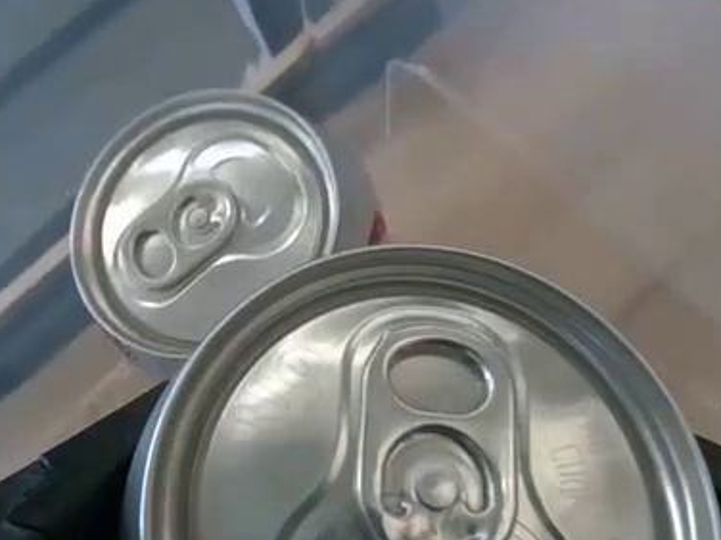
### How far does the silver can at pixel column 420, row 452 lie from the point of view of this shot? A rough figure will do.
7 cm

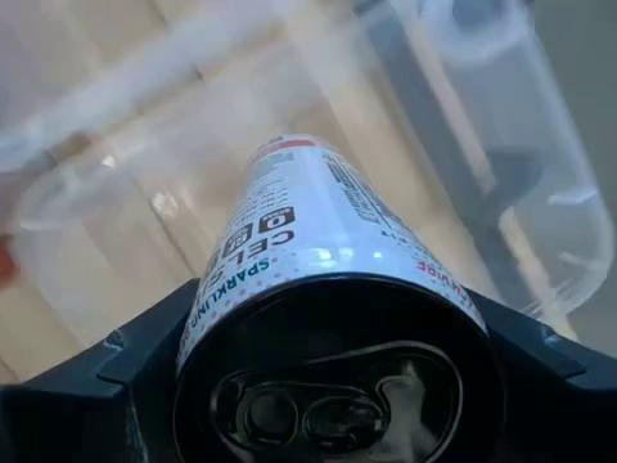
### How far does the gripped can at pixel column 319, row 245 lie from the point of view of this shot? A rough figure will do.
7 cm

